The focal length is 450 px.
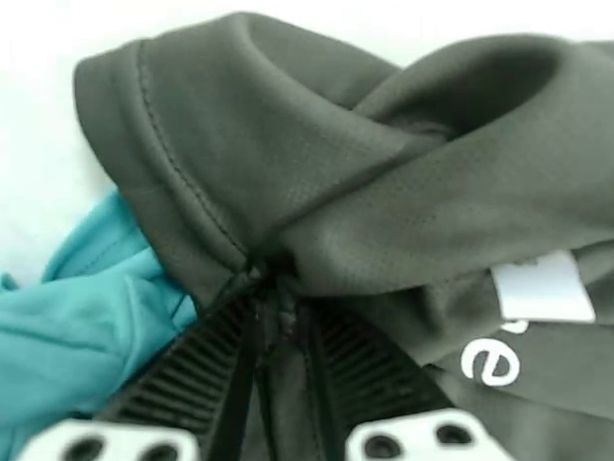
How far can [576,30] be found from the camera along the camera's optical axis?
0.420ft

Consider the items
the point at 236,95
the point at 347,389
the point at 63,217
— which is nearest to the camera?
the point at 347,389

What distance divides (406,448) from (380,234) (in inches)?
1.99

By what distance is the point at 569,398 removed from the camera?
0.429 ft

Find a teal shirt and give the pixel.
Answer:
(83, 328)

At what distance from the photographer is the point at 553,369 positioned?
0.427 feet

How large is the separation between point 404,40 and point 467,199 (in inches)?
2.25

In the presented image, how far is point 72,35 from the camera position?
5.25 inches

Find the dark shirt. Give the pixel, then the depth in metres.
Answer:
(389, 159), 0.107 metres

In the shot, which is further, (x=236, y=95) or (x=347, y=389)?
(x=236, y=95)

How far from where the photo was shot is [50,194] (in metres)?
0.14

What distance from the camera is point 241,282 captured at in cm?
12.8

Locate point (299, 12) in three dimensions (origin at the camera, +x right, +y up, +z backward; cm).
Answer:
(-0.2, 6.3, -13.0)

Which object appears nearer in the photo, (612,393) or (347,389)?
(347,389)

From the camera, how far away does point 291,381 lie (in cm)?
12.8

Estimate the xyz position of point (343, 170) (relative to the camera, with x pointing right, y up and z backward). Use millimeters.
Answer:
(9, 14, -108)

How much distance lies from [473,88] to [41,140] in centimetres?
12.7

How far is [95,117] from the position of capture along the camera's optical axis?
12.9 cm
